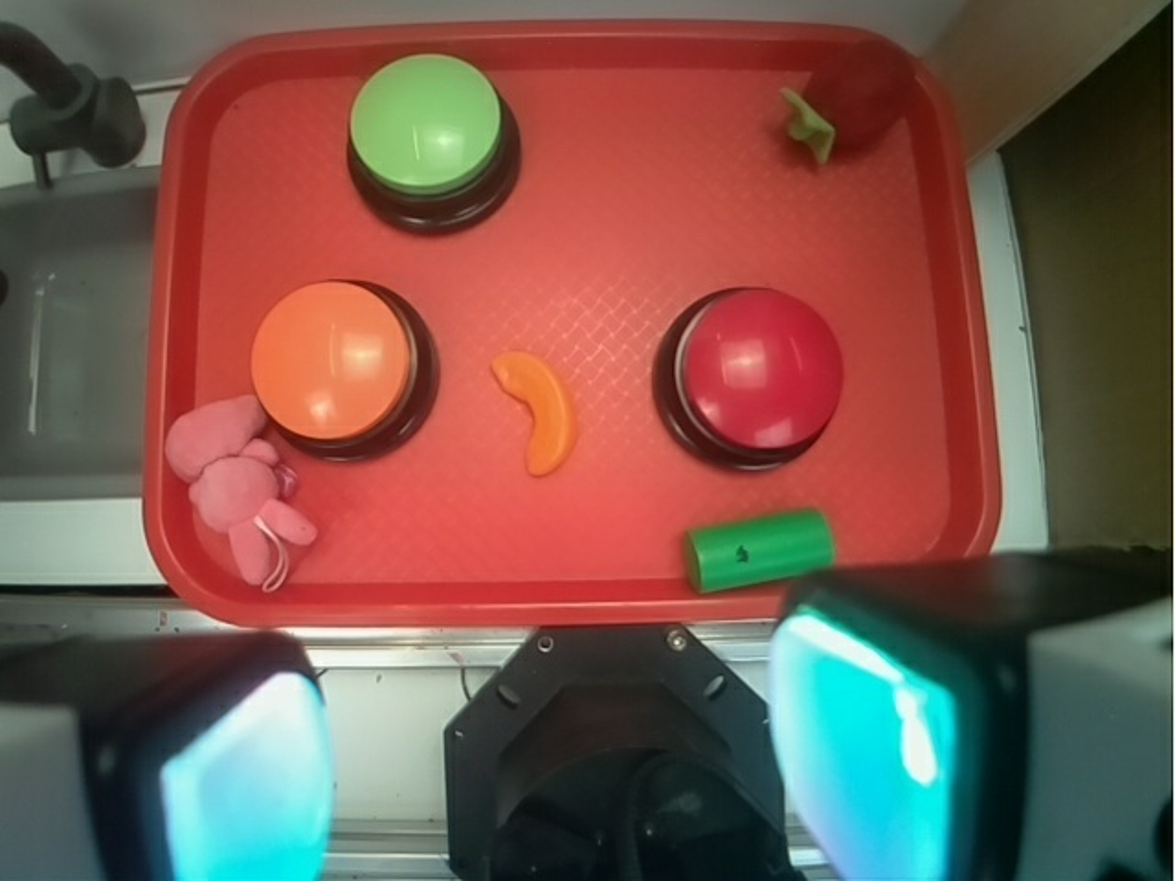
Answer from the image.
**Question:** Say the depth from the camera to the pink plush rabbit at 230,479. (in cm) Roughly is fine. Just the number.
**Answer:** 26

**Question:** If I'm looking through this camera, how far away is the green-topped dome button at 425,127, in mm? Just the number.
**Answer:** 275

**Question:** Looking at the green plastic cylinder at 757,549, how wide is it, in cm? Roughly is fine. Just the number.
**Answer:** 3

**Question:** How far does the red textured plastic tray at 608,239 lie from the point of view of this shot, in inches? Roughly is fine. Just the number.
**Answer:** 12

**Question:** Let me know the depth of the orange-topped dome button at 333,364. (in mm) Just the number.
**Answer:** 263

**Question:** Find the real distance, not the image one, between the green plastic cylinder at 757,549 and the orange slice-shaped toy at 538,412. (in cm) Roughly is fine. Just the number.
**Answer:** 12

